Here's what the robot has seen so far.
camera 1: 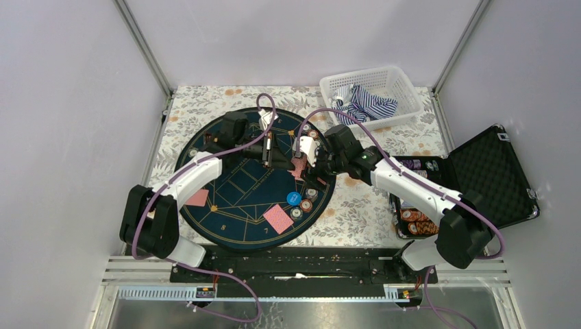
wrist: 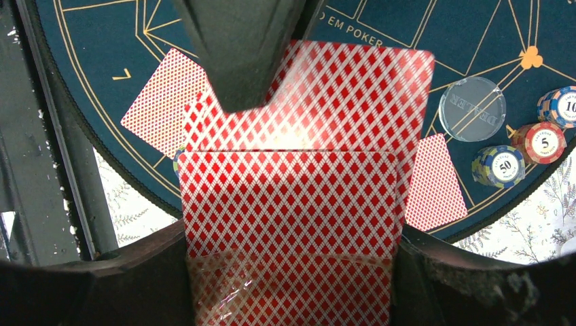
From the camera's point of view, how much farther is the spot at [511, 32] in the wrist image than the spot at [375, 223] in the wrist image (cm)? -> approximately 20.8cm
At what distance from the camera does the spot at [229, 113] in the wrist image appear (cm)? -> approximately 8.2cm
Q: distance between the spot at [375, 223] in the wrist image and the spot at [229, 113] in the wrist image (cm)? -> approximately 5.2cm
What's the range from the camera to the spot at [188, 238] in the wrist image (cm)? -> approximately 9.1cm
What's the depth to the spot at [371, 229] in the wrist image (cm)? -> approximately 8.4cm
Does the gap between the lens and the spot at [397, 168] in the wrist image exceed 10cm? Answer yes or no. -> no
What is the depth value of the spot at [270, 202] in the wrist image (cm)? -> approximately 8.5cm
